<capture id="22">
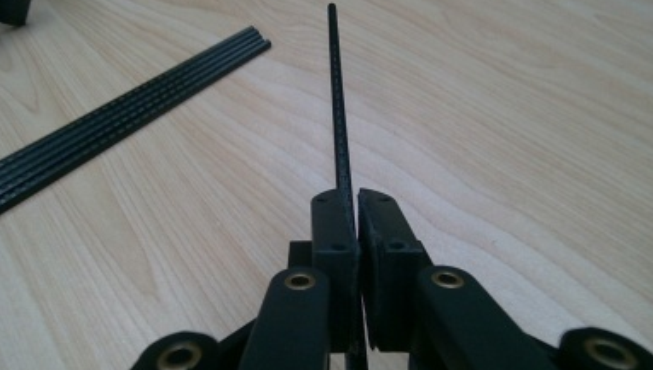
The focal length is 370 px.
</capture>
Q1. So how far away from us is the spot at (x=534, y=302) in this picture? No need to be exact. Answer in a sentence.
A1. Measured from the camera, the spot at (x=534, y=302) is 14 centimetres away.

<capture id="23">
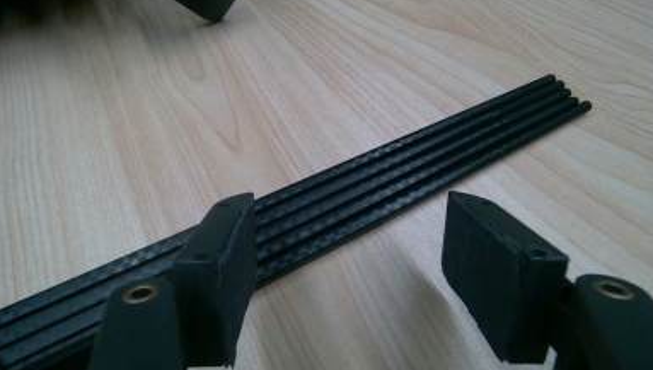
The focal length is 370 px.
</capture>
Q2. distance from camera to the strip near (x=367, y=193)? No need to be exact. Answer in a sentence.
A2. Looking through the camera, the strip near (x=367, y=193) is about 13 centimetres away.

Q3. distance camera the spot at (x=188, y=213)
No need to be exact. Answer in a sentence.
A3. Measured from the camera, the spot at (x=188, y=213) is 13 centimetres away.

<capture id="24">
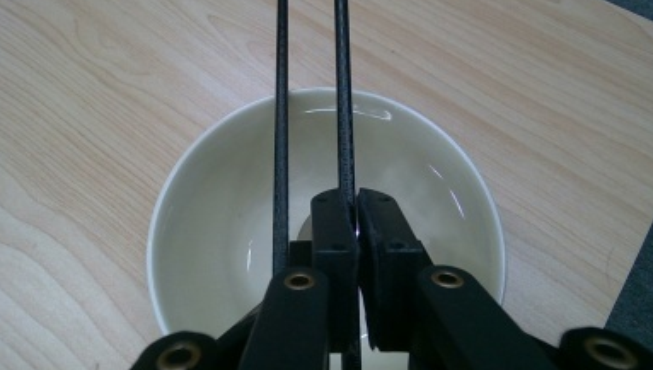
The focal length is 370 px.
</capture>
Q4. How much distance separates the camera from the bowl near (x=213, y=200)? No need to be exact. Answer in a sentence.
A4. By my estimate, the bowl near (x=213, y=200) is 15 centimetres from the camera.

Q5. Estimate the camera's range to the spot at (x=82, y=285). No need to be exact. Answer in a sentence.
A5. The camera sees the spot at (x=82, y=285) at a depth of 18 centimetres.

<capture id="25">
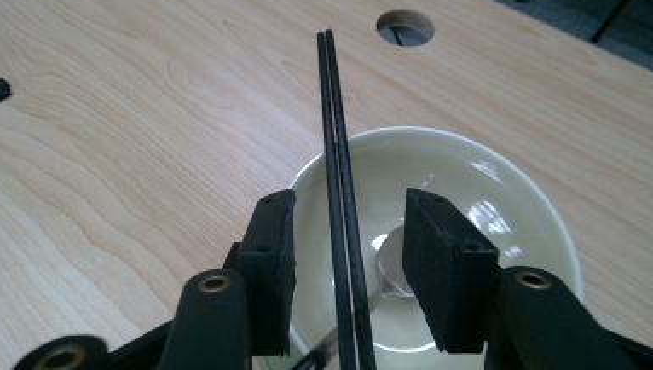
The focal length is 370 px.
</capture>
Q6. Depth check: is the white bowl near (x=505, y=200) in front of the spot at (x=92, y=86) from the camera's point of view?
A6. yes

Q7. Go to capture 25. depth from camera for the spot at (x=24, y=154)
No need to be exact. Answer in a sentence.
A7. The range from the camera to the spot at (x=24, y=154) is 25 centimetres.

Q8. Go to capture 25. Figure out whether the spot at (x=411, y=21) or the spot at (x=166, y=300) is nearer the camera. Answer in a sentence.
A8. Comparing how far the spot at (x=166, y=300) and the spot at (x=411, y=21) are from the camera, the nearer is the spot at (x=166, y=300).

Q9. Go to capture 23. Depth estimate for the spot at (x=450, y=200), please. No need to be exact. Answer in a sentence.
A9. The camera is separated from the spot at (x=450, y=200) by 9 centimetres.

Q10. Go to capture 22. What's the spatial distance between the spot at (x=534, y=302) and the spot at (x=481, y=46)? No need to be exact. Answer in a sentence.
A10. The actual distance between the spot at (x=534, y=302) and the spot at (x=481, y=46) is close to 15 centimetres.

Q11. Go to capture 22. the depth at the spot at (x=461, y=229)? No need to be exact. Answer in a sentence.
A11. The spot at (x=461, y=229) sits 16 centimetres from the camera.

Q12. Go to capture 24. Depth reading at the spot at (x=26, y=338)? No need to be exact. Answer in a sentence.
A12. The range from the camera to the spot at (x=26, y=338) is 17 centimetres.

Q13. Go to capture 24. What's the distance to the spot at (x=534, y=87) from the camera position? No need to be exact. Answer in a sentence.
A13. The camera sees the spot at (x=534, y=87) at a depth of 24 centimetres.

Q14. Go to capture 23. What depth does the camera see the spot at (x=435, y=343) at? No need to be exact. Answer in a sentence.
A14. Looking through the camera, the spot at (x=435, y=343) is about 10 centimetres away.

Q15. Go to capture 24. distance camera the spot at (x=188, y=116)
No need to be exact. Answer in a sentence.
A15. Seen from the camera, the spot at (x=188, y=116) lies at a depth of 23 centimetres.

